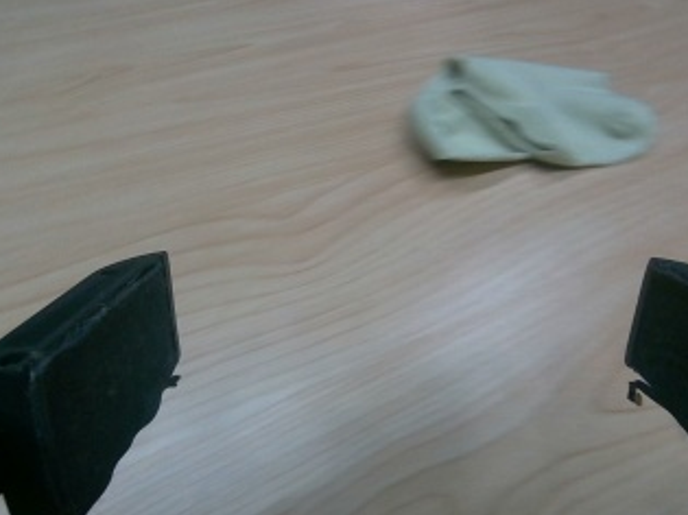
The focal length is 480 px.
**Question:** More than 5 centimetres between the camera and the spot at 337,444?
**Answer:** Yep.

**Question:** Depth check: which is nearer the camera, the spot at 261,450 or the spot at 442,352?
**Answer:** The spot at 261,450.

**Question:** Is the spot at 313,363 less than 20 centimetres away from where the picture was taken?
**Answer:** Yep.

**Question:** what's the real distance the spot at 442,352 to the spot at 261,450
**Answer:** 6.2 centimetres.

**Question:** Checking: how far is the spot at 129,162 from my camera right now?
**Answer:** 22.0 centimetres.

**Question:** Give the 3D distance separating the spot at 79,478 and the spot at 337,444.
**Answer:** 8.0 centimetres.

